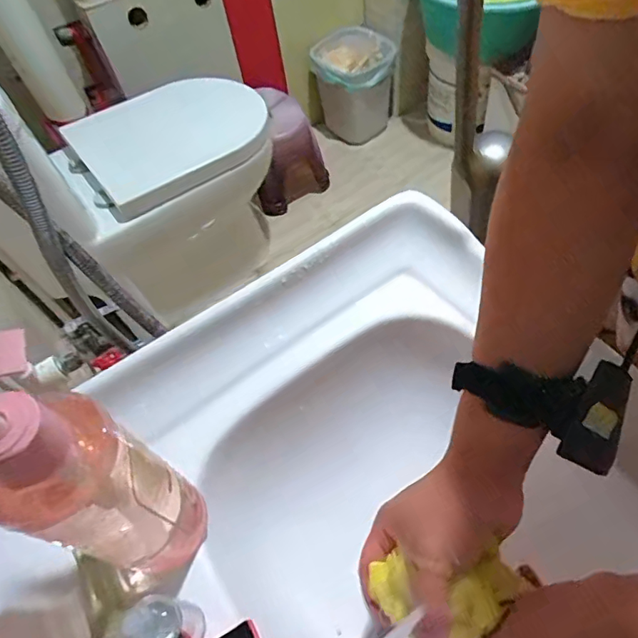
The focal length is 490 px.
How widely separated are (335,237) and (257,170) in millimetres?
916

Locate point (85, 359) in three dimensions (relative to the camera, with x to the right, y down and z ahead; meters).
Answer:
(-0.309, 0.054, 0.695)

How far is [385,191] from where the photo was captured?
6.067ft

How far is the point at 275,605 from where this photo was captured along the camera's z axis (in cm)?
43.5

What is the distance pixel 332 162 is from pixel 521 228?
5.316 feet

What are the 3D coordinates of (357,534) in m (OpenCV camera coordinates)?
(0.039, 0.207, 0.473)

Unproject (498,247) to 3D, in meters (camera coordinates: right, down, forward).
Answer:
(0.122, -0.049, 0.325)

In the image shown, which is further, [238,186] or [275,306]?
[238,186]

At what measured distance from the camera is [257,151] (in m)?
1.271

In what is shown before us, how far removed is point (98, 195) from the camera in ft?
3.909

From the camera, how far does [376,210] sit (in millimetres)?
494

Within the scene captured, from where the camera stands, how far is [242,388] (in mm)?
454

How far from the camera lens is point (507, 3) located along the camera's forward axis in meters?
1.210

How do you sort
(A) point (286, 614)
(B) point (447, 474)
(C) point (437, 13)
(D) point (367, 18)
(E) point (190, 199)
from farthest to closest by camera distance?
1. (D) point (367, 18)
2. (C) point (437, 13)
3. (E) point (190, 199)
4. (A) point (286, 614)
5. (B) point (447, 474)

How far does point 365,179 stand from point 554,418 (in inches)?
63.14

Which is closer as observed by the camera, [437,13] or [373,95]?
[437,13]

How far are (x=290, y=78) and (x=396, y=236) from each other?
1528 millimetres

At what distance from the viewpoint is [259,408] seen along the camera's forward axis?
44.7 centimetres

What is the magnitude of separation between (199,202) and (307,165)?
56.9 centimetres

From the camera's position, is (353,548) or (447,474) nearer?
(447,474)

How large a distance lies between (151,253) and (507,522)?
115.5 cm

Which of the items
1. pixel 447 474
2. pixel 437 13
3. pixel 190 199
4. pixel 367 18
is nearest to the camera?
pixel 447 474

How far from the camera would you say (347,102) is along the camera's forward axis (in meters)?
1.872
